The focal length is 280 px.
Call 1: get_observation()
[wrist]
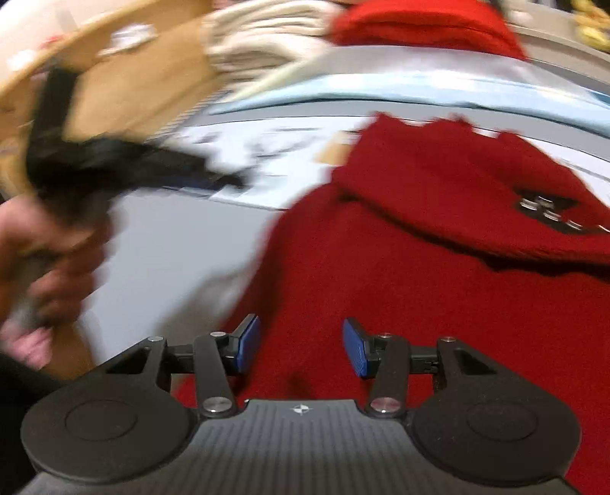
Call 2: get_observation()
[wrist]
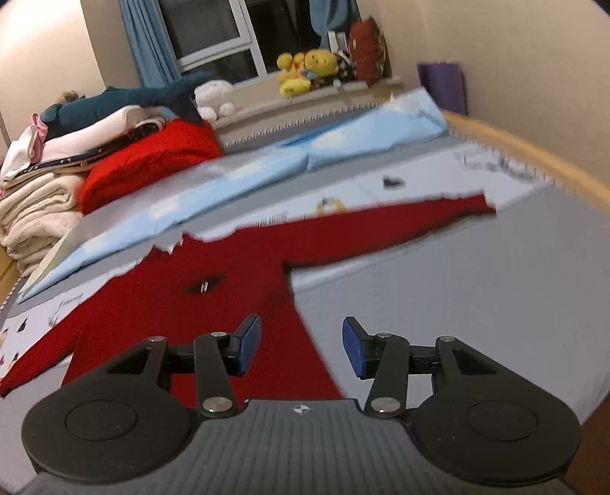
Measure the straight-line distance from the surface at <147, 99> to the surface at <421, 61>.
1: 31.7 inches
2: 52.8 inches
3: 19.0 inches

2

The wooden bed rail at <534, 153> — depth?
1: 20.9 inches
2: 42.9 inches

1

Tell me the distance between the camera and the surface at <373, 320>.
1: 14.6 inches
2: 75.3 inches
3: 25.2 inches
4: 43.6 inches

1

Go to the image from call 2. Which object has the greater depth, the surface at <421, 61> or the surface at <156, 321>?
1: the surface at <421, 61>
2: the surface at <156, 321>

1

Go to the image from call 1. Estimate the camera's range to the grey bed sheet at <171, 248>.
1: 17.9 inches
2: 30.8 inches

1

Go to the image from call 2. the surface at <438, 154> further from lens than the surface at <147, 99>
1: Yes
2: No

2

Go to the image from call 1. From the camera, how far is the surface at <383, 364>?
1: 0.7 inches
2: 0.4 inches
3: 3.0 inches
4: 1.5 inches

3

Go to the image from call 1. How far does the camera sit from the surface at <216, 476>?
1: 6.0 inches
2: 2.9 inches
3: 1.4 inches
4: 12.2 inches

3

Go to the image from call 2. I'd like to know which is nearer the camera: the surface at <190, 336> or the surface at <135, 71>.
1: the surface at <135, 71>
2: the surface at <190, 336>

2

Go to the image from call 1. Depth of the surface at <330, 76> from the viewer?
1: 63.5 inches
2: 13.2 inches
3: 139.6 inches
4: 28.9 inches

4

